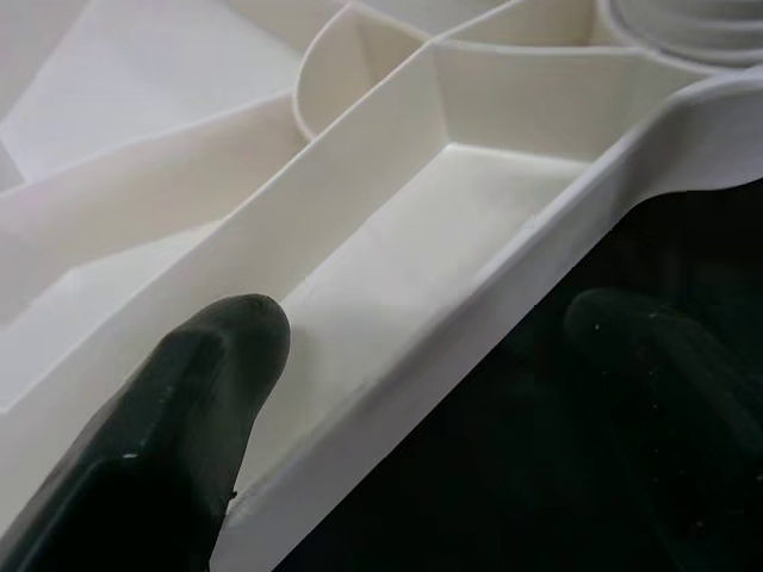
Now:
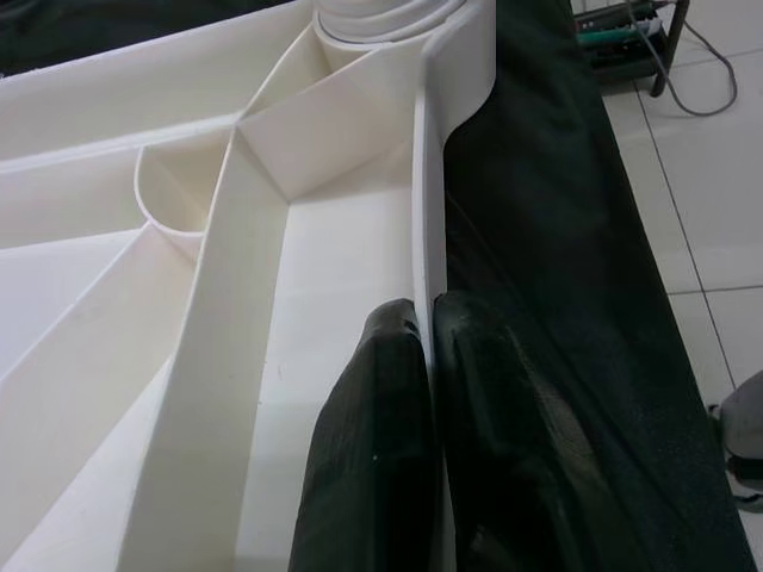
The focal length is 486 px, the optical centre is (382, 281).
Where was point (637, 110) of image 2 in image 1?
out of view
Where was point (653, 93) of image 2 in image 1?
out of view
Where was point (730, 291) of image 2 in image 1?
out of view
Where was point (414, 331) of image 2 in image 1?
on the gripper
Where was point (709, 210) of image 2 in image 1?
out of view
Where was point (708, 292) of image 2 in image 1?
out of view
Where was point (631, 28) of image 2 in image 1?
out of view
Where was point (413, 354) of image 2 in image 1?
on the gripper
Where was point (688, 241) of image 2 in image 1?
out of view
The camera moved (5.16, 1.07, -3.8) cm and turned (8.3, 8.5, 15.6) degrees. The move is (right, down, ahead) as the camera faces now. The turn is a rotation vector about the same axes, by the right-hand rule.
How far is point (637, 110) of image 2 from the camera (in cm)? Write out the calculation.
In image 1: out of view, so can't triangulate
Estimated depth ≈ 100.5 cm
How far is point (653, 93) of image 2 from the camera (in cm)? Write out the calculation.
In image 1: out of view, so can't triangulate
Estimated depth ≈ 100.1 cm
